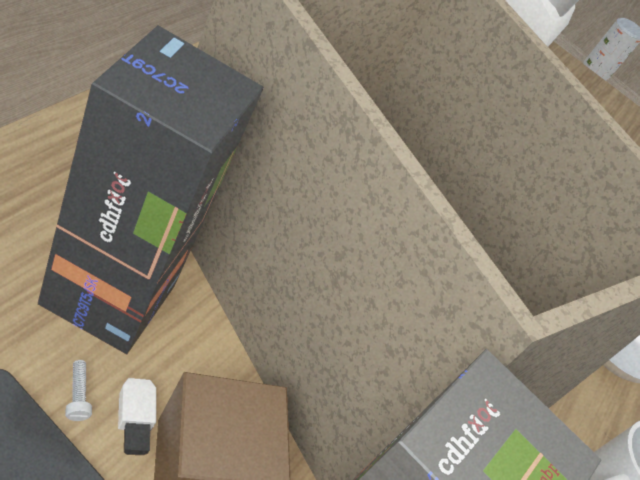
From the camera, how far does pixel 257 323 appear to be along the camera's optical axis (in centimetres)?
54.4

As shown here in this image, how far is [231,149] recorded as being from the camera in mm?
454

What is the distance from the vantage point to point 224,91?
0.423 m

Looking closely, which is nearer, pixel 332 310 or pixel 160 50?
pixel 160 50

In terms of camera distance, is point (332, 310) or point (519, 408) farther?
point (332, 310)

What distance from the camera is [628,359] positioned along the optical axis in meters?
0.718

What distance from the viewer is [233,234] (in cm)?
54.8

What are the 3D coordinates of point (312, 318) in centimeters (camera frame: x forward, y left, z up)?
(49.1, 0.5, -4.9)

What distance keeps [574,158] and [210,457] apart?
312mm

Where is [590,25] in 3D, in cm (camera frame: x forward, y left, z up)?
(337.8, -115.6, 91.6)

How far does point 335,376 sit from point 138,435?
0.411 feet

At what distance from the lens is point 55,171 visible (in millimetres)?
599

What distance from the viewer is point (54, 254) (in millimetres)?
482

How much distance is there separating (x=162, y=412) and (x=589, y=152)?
328mm

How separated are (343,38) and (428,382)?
0.292 m

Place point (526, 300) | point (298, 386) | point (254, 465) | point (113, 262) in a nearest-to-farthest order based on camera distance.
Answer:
point (254, 465)
point (113, 262)
point (298, 386)
point (526, 300)

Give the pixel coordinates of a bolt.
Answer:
[79,394]

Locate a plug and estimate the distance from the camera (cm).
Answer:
[137,415], 48.6 cm

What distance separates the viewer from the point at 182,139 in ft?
1.282
